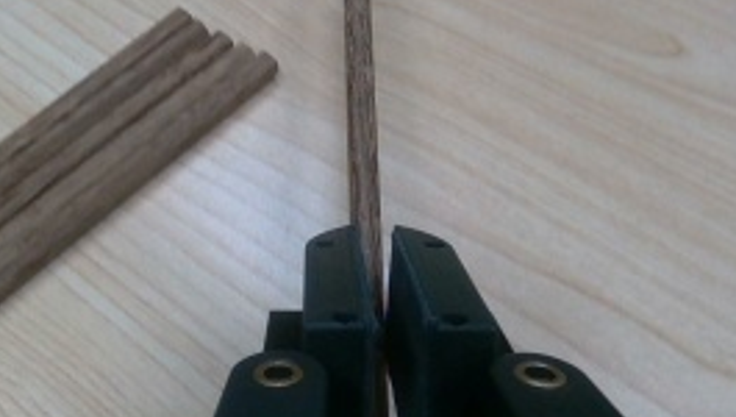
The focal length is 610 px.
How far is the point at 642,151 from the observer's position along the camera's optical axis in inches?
6.87

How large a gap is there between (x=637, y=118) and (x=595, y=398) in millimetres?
133

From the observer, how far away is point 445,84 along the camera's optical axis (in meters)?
0.181

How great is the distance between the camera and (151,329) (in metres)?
0.130

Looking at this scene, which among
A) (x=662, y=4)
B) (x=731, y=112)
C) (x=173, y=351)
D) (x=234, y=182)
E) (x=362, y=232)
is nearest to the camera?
(x=362, y=232)

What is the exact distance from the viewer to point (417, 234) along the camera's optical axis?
0.344 ft

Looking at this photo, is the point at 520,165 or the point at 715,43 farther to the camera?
the point at 715,43

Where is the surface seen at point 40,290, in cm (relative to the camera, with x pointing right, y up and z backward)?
(-7.6, -1.9, -13.2)

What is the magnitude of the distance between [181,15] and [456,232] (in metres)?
0.102

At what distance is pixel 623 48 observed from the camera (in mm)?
197

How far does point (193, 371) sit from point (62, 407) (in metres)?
0.028

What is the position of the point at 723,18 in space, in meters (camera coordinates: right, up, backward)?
(0.114, 0.061, -0.210)

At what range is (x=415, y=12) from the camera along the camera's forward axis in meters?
0.197

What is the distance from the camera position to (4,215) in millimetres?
136

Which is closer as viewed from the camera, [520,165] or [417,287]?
[417,287]

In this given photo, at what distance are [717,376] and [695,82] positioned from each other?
94 millimetres

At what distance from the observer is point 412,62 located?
0.606 feet
